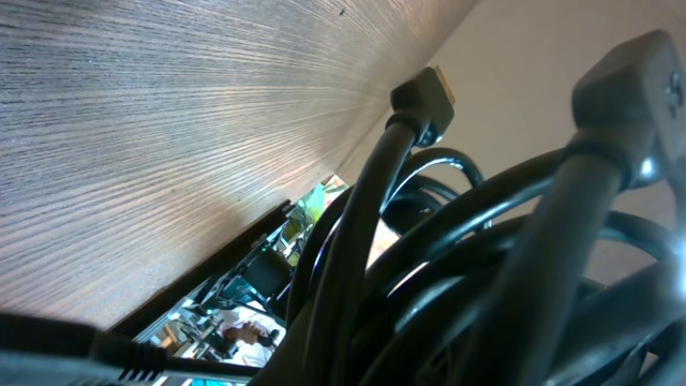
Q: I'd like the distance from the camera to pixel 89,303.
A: About 22.1 centimeters.
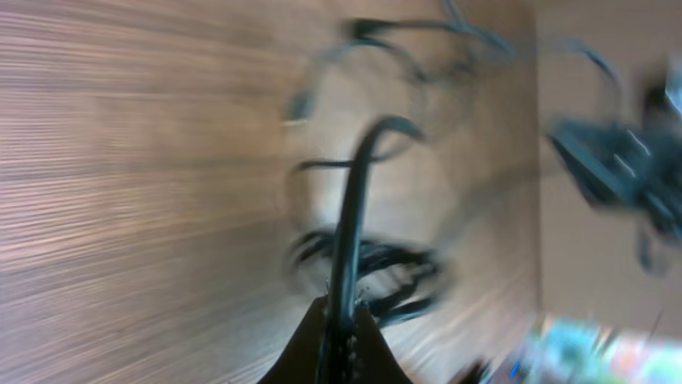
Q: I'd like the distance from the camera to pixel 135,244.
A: About 23.9 centimeters.
